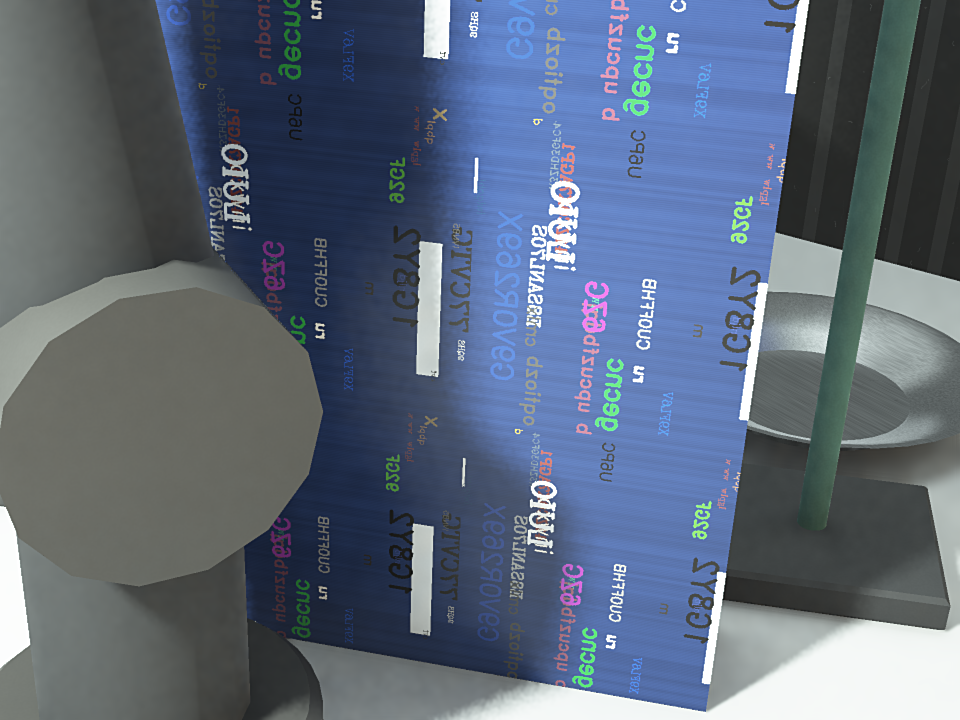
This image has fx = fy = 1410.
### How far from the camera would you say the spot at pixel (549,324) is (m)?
0.448 metres

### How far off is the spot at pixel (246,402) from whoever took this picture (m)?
0.360 metres

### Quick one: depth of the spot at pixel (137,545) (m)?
0.363 metres

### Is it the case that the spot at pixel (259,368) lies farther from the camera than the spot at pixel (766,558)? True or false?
false

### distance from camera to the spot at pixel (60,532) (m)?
0.351 metres

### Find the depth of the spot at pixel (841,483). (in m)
0.617 metres

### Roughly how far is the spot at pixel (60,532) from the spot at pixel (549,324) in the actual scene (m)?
0.168 metres

